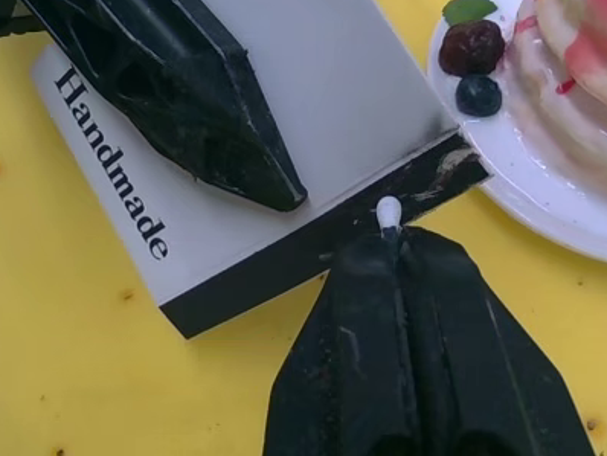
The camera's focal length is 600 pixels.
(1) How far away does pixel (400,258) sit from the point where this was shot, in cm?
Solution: 8.9 cm
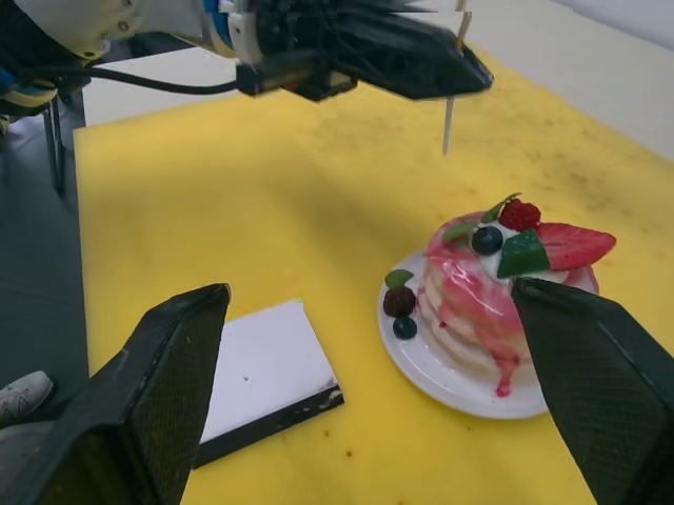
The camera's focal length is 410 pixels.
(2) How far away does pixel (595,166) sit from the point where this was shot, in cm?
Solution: 36.6 cm
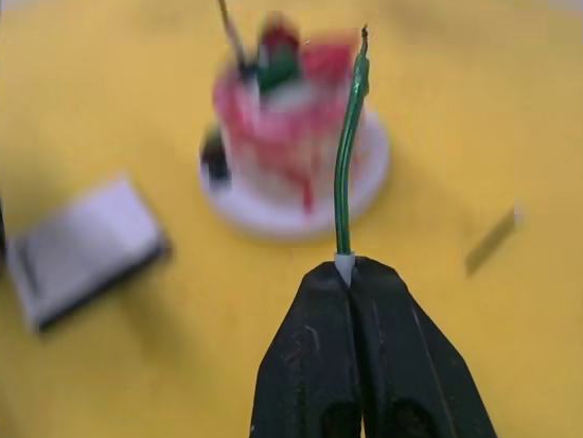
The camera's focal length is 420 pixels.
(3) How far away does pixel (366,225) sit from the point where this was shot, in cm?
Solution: 24.5 cm
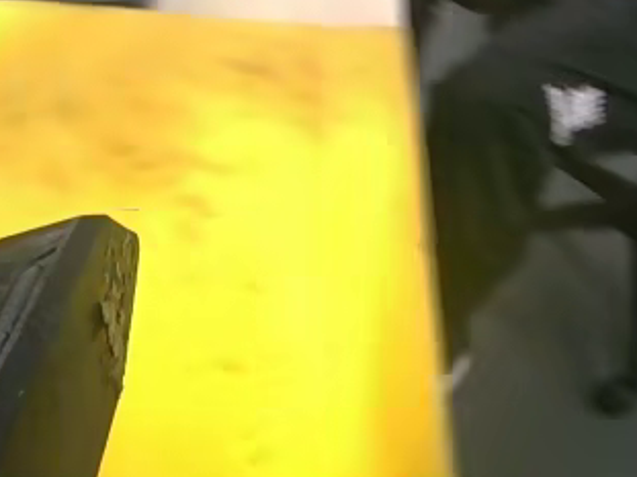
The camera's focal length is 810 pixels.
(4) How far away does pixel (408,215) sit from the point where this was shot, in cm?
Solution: 26.0 cm
